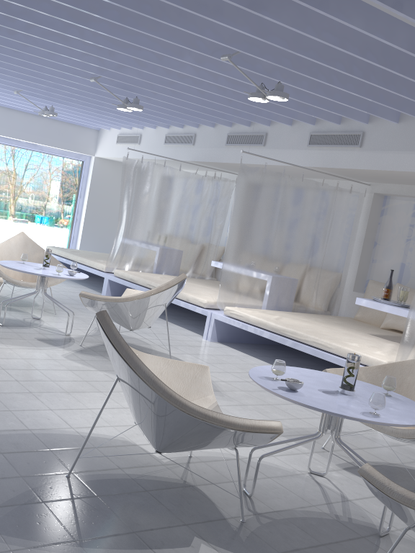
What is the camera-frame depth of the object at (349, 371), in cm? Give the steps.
Edges: (354, 353), (346, 394)
Actual span across the line of sight ≈ 19.7 cm
Span in pixels = √((354 − 346)² + (394 − 353)²) = 42 px
Focal length ≈ 640 px
Depth = focal length × actual span / span in pixels = 640 × 19.7 / 42 = 300.2 cm
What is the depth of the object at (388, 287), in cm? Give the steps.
Edges: (391, 269), (386, 300)
Actual span across the line of sight ≈ 30.1 cm
Span in pixels = √((391 − 386)² + (300 − 269)²) = 31 px
Depth = focal length × actual span / span in pixels = 640 × 30.1 / 31 = 621.4 cm
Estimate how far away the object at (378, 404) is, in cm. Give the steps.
Edges: (377, 392), (377, 414)
Actual span across the line of sight ≈ 9.3 cm
Span in pixels = 414 − 392 = 22 px
Depth = focal length × actual span / span in pixels = 640 × 9.3 / 22 = 270.5 cm
